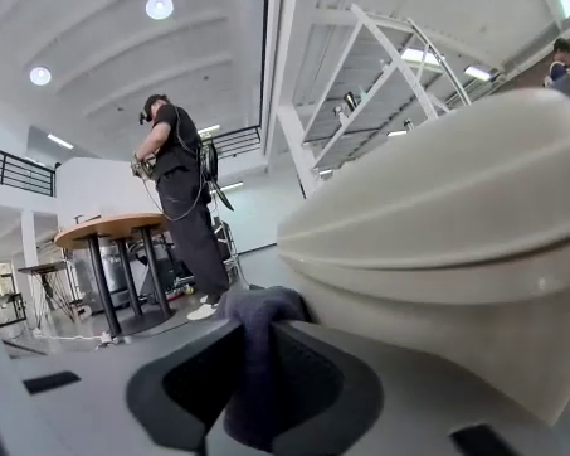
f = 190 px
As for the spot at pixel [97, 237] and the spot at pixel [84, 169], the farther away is the spot at pixel [84, 169].
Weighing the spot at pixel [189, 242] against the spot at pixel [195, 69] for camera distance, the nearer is the spot at pixel [189, 242].
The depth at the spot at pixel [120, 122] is 4.57 m.
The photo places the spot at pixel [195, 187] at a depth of 1.10 m.
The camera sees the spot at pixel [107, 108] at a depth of 3.81 m.
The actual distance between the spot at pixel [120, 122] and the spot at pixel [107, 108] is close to 0.79 m.
